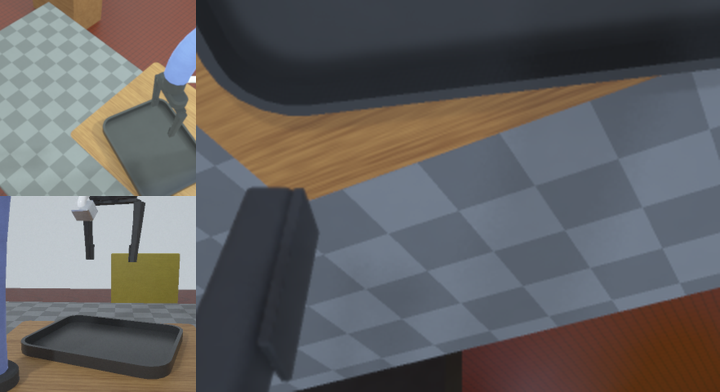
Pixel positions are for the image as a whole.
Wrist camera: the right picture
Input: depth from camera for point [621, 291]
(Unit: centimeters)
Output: Estimated at 49.9 centimeters.
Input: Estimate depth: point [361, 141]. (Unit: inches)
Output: Point [361, 141] sits about 14.1 inches away.
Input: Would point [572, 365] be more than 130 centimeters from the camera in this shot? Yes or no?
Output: yes
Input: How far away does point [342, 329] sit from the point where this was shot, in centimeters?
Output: Point [342, 329] sits about 54.2 centimeters away.
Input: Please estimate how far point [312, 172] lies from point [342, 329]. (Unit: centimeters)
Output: Just about 20.6 centimeters.
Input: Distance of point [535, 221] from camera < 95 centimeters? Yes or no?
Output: yes
